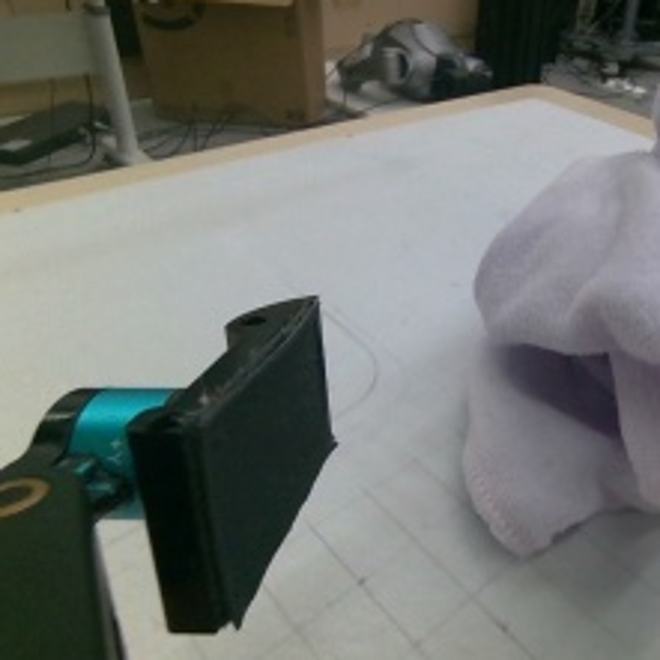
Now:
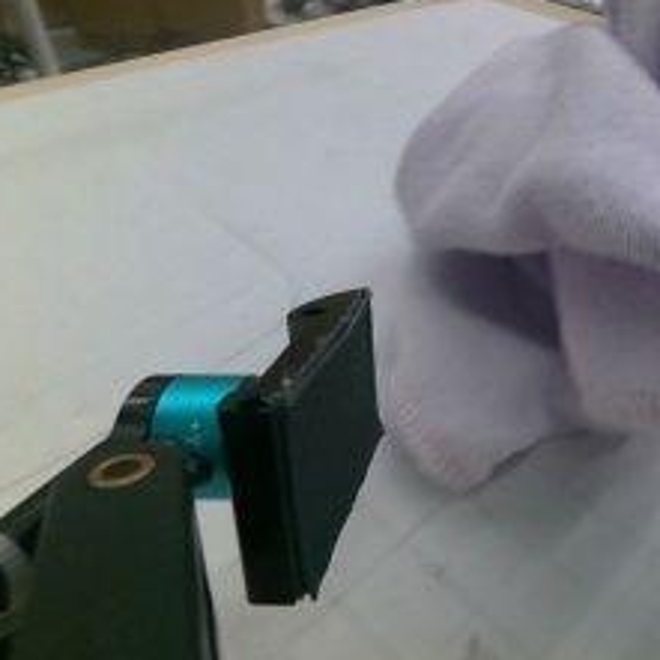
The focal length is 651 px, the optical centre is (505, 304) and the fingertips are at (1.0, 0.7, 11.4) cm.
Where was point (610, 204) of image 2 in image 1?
[659, 325]
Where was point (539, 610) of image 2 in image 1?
out of view
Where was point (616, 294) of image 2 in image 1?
out of view
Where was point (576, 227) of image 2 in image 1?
[631, 341]
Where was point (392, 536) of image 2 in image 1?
[462, 591]
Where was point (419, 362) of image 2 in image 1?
[492, 439]
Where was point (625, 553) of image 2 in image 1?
out of view
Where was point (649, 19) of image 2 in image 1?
out of view
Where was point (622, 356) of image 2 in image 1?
out of view
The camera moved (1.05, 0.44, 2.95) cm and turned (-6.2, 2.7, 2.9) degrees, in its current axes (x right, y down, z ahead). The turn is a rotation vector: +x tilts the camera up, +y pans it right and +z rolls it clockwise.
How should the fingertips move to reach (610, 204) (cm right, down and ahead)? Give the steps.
Match in image 1: (659, 325)
Lens distortion: small
Without the rotation = (659, 325) rotated by (6.2, -2.7, -2.9) degrees = (626, 248)
Parallax in y = 248 - 204 = 44 px
Pixels from centre = 248 - 304 = -56 px
Depth = (focal length · move down - pixels from centre · move ahead) / parallax = (651 · 0.44 - (-56) · 2.95) / 44 = (286.44 - (-165.2)) / 44 = 451.64 / 44 = 10.3 cm
Right of the camera = (x - centre x) · depth / focal length = (610 - 505) · 10.3 / 651 = 1.7 cm
Down from the camera = (y - centre y) · depth / focal length = (204 - 304) · 10.3 / 651 = -1.6 cm
Offset = (right, down, depth) - fingertips = (1.7, -1.6, 10.3) - (1.0, 0.7, 11.4) = (0.7, -2.3, -1.1) cm
Would closing now pinch that exact spot? no
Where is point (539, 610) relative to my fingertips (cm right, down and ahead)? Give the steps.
Match in image 1: out of view, so can't triangulate
Depth ≈ 14.3 cm
Right of the camera = (x - centre x) · depth / focal length = (539 - 505) · 14.3 / 651 = 0.7 cm
Down from the camera = (y - centre y) · depth / focal length = (610 - 304) · 14.3 / 651 = 6.7 cm
Offset = (right, down, depth) - fingertips = (0.7, 6.7, 14.3) - (1.0, 0.7, 11.4) = (-0.3, 6.0, 2.9) cm
Would closing now pinch that exact spot? no
